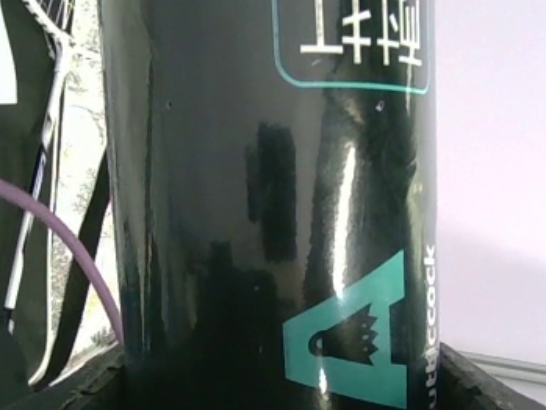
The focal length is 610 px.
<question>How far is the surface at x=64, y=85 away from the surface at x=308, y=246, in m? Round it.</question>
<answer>Just about 0.47 metres.</answer>
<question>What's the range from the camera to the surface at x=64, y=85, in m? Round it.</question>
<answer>Around 0.52 metres.</answer>
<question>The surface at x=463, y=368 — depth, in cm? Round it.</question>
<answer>I'd say 12 centimetres.</answer>
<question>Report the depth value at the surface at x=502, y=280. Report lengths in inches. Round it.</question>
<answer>About 36 inches.</answer>
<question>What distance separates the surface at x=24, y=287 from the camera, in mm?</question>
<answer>The surface at x=24, y=287 sits about 470 millimetres away.</answer>
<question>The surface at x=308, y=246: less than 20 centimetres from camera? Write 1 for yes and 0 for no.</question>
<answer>1</answer>
